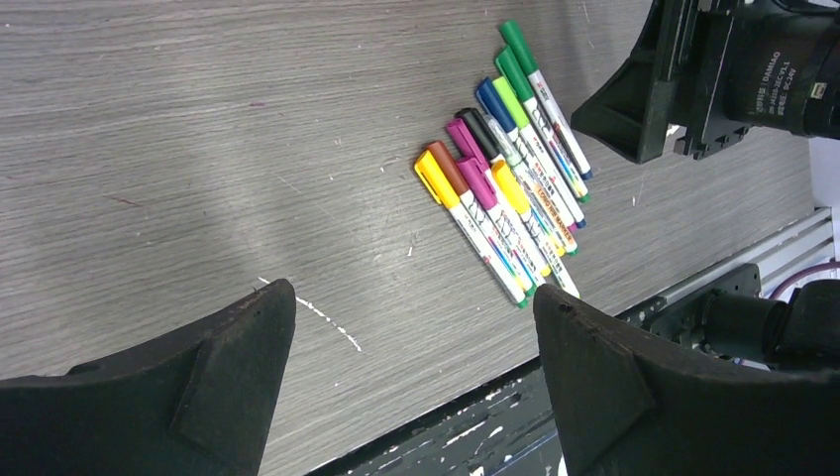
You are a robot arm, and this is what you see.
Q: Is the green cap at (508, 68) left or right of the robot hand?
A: Right.
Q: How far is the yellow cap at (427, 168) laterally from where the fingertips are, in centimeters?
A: 0.8 cm to the right.
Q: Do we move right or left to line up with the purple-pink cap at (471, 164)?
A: Right.
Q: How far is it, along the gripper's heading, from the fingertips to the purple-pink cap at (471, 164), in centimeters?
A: About 14.7 cm.
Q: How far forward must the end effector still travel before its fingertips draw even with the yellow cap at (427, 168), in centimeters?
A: About 13.8 cm.
